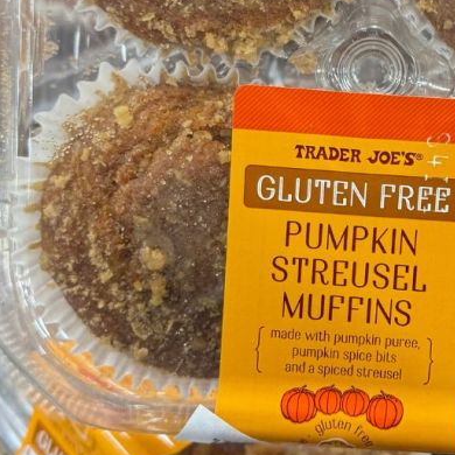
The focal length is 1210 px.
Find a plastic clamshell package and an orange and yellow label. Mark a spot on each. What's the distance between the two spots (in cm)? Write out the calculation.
Plastic clamshell package: at (340, 43), depth ≈ 29.3 cm
Orange and yellow label: at (349, 267), depth ≈ 26.3 cm
Offset in the image plane ≈ 5.0 cm
Depth offset = 29.3 − 26.3 = 3.0 cm
Straight-line distance = √(offset in the image plane² + depth offset²) = √(5.0² + 3.0²) = 5.8 cm
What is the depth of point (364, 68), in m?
0.293
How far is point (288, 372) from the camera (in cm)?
26.7
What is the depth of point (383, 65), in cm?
29.3
